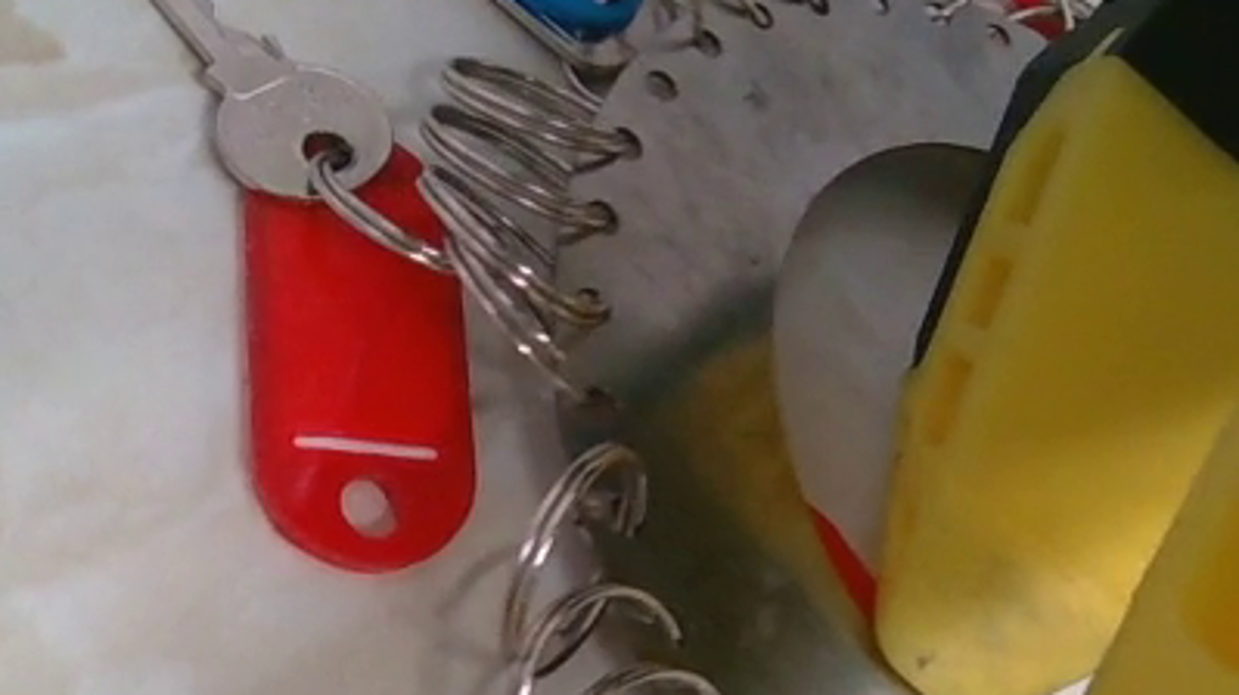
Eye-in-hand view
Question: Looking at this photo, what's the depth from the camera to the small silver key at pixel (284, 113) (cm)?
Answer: 13.0cm or so.

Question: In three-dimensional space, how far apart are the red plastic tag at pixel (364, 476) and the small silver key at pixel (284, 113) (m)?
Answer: I'd say 0.044m.

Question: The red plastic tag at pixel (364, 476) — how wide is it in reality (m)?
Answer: 0.022m or so.

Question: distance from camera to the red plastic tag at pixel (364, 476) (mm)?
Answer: Around 114mm.

